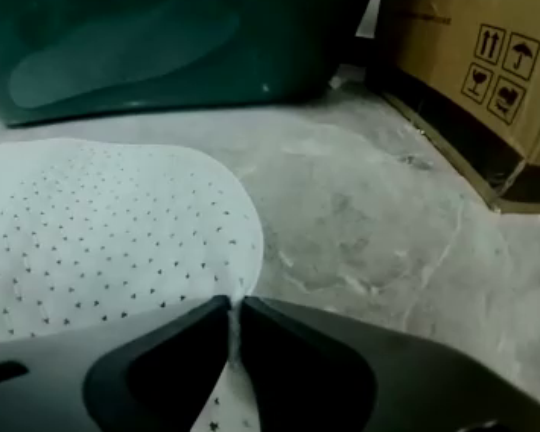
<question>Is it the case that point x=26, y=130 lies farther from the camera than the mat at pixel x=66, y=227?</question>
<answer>Yes</answer>
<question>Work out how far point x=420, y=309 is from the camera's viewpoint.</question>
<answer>Approx. 15.3 cm</answer>
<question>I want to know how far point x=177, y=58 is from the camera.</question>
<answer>Approx. 26.7 cm</answer>
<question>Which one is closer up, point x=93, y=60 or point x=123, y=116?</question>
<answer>Point x=93, y=60</answer>
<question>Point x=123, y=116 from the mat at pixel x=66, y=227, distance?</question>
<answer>Approx. 26.1 cm</answer>
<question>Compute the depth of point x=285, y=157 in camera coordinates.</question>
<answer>Approx. 26.6 cm</answer>
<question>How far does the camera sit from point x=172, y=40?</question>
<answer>Approx. 24.4 cm</answer>
